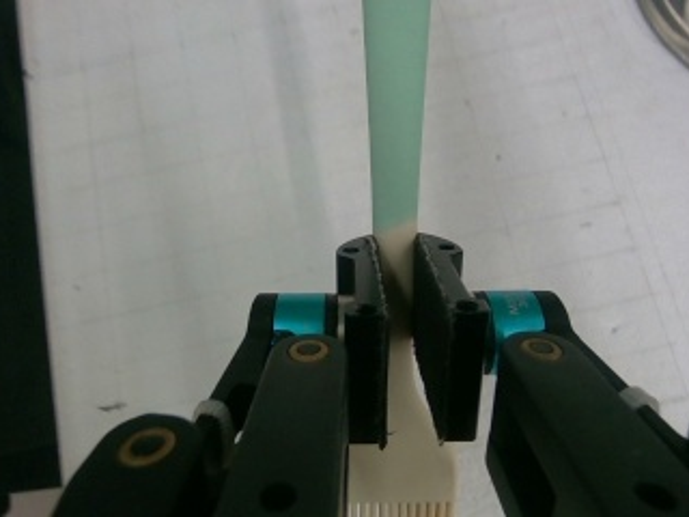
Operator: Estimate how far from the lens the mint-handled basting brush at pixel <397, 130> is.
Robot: 8.5 centimeters.
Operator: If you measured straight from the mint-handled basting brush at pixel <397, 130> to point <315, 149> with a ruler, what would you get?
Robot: 12.1 centimeters.
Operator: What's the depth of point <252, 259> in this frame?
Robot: 19.3 centimeters.
